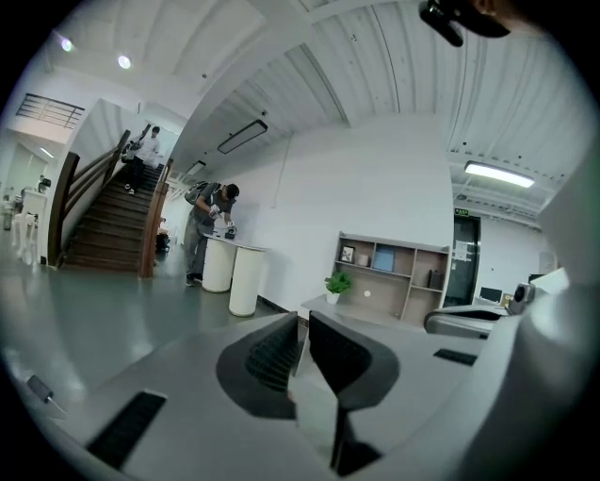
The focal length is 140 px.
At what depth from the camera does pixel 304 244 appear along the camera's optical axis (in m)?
1.542

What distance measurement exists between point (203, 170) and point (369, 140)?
4.592 meters

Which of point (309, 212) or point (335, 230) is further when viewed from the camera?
point (309, 212)

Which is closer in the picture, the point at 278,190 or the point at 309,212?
the point at 309,212

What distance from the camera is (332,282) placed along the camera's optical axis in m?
1.049

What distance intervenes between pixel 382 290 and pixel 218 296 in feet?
6.082

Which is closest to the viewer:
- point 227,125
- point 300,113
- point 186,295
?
point 186,295

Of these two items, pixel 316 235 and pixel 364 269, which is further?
pixel 316 235

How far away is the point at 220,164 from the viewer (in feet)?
10.780

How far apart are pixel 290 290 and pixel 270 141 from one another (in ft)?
8.267

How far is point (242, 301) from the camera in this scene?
1.323 m

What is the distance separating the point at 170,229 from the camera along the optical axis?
14.117 ft

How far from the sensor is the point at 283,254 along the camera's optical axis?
66.38 inches

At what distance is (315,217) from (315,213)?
1.72 inches

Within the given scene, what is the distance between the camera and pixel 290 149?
6.413 feet

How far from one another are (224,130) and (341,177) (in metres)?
2.320

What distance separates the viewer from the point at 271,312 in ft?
5.108

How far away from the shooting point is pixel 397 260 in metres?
1.002

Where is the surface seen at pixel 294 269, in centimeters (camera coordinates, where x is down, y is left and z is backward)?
(32.3, 6.4, -156.8)

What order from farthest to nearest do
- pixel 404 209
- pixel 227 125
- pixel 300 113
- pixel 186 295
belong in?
pixel 227 125
pixel 300 113
pixel 186 295
pixel 404 209

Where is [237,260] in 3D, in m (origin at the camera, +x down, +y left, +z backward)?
(0.205, 0.631, -1.368)

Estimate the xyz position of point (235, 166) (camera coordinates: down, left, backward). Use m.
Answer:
(-1.718, 1.506, -2.918)

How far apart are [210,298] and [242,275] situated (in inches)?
25.60
